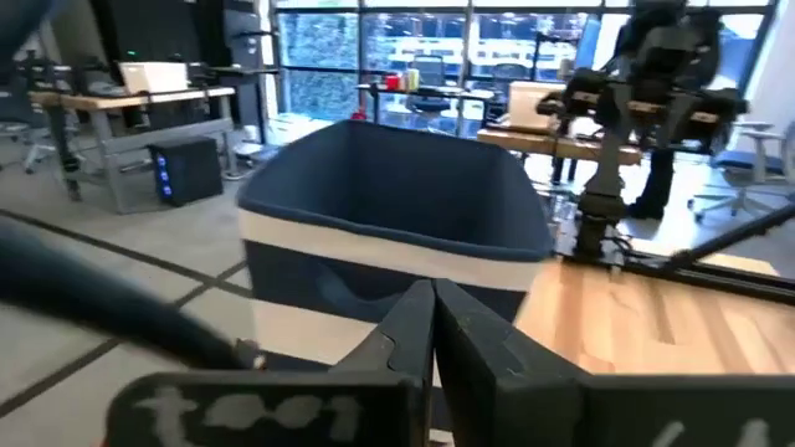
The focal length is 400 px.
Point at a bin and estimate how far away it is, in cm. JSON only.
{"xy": [385, 206], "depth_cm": 70.5}
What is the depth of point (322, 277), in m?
0.35
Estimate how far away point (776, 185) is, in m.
3.89
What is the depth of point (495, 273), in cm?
30.7
